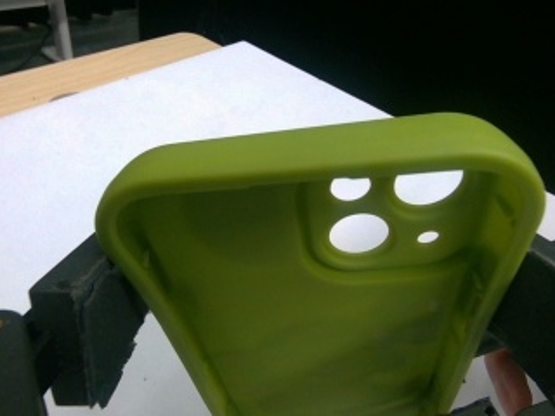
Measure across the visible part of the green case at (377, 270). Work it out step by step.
Real size ≈ 7.3 cm
Opposite edges: (145, 298), (524, 253)
Apparent size = sqrt((524 - 145)^2 + (298 - 253)^2) = 382 px
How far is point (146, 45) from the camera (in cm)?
49.8
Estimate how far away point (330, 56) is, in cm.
109.1
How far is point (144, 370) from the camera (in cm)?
19.2
